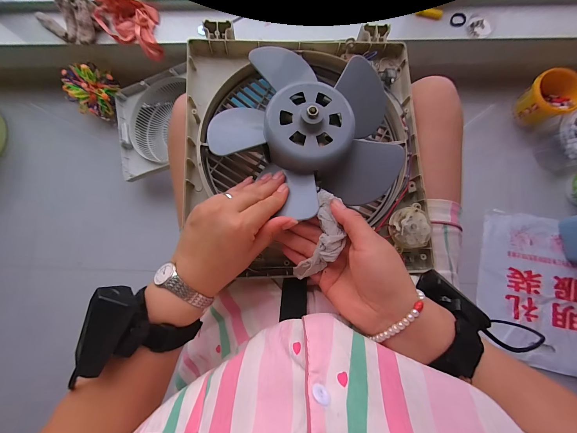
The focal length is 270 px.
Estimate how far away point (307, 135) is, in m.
0.299
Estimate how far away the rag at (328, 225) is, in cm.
27.7
